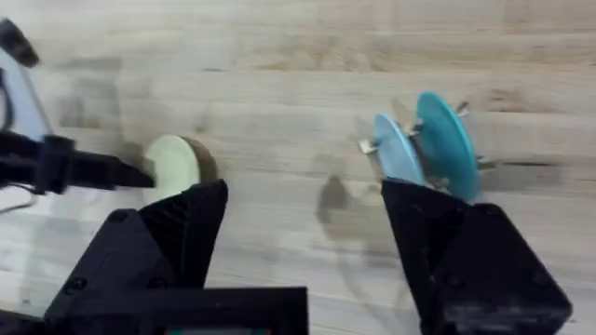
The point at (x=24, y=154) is 0.128 meters above the tabletop.
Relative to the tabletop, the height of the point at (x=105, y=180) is 0.081 meters.
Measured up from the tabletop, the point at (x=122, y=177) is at 0.064 meters.
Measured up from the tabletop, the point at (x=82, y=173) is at 0.097 meters.
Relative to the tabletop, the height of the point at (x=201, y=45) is 0.000 meters.
